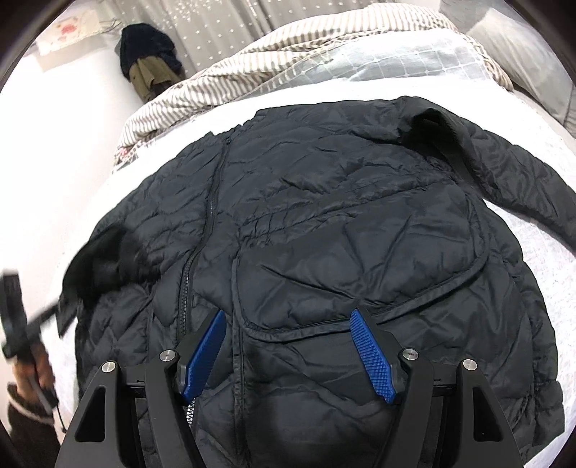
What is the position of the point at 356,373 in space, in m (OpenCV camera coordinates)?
(0.039, 0.069, 0.113)

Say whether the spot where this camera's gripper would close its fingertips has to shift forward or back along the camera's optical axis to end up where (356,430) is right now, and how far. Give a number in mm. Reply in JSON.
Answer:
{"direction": "back", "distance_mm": 36}

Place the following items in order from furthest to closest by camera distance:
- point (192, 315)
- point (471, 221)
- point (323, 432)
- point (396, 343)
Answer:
point (192, 315) → point (471, 221) → point (323, 432) → point (396, 343)

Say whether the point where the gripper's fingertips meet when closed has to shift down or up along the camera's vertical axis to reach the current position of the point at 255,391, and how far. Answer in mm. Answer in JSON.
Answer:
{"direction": "down", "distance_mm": 57}

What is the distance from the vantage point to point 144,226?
277mm

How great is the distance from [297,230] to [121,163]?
107.1 centimetres

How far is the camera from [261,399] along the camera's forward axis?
4.94 inches

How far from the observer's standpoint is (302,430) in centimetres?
10.3

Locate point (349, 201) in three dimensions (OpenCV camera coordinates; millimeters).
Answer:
(54, -48, 194)

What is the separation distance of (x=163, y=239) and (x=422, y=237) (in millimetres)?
278

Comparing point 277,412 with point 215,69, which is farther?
point 215,69

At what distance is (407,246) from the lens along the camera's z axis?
13.3cm

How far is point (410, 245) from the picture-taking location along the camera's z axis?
133mm

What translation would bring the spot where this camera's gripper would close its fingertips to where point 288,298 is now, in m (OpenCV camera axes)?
(-0.001, -0.007, 0.020)

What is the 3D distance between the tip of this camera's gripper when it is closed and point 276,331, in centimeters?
2.2

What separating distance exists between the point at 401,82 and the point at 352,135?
40.3 centimetres

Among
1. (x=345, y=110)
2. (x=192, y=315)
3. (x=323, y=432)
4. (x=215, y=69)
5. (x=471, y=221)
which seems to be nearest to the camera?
(x=323, y=432)

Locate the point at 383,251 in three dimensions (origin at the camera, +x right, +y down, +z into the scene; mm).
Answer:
(62, -2, 139)

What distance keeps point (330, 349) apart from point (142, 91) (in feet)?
8.12

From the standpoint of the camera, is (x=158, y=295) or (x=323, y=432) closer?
(x=323, y=432)

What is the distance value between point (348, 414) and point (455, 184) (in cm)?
19.2

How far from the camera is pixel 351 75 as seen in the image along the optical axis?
48.6 cm

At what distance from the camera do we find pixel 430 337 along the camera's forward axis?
0.11 m

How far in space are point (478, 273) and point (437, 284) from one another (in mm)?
38

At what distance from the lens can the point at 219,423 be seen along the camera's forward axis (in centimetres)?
12.2

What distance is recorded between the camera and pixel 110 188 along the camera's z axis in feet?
1.99

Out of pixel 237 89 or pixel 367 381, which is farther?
pixel 237 89
